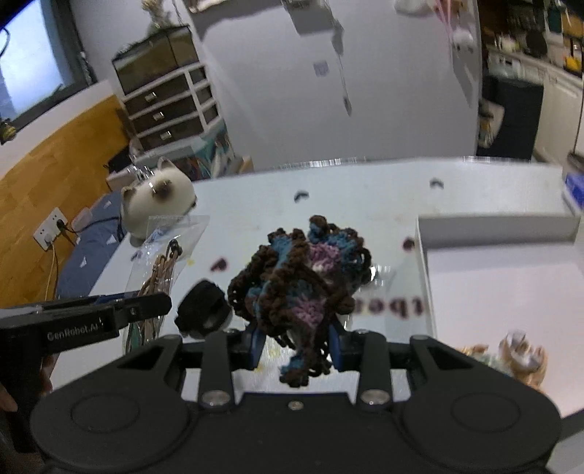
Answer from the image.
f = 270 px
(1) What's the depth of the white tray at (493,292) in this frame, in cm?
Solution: 27.6
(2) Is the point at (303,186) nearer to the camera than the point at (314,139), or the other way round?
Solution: point at (303,186)
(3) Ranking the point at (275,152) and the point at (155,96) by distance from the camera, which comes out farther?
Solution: point at (275,152)
